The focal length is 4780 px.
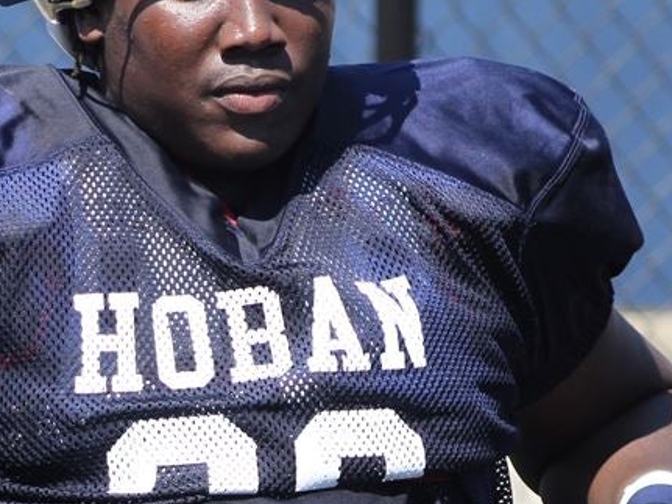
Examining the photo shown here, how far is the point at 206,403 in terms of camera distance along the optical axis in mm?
4353

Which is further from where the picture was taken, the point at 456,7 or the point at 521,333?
the point at 456,7

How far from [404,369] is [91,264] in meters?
0.31

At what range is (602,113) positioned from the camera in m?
11.7

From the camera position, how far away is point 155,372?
4.36 metres

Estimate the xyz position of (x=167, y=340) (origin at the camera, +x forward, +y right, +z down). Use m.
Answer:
(4.38, -0.15, 0.08)

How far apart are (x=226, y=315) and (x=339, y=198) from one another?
258mm

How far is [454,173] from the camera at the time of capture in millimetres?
4691

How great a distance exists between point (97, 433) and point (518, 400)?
0.66 m

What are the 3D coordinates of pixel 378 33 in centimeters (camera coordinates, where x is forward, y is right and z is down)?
(891, 8, -41)

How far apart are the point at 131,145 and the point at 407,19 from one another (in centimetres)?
422

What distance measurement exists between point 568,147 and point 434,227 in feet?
0.70

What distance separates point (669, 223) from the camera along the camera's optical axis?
38.5 feet

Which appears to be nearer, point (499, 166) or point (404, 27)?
point (499, 166)

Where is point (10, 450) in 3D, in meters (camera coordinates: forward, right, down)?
(4.38, -0.30, 0.18)

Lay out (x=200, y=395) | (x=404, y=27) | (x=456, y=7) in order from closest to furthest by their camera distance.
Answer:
(x=200, y=395) < (x=404, y=27) < (x=456, y=7)

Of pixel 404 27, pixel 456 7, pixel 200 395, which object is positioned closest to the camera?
pixel 200 395

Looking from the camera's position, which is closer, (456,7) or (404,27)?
(404,27)

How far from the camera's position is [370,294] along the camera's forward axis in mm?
4516

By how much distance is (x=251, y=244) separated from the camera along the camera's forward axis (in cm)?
459

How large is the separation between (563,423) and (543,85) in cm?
37

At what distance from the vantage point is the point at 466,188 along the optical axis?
467 cm

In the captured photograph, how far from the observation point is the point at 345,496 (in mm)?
4421
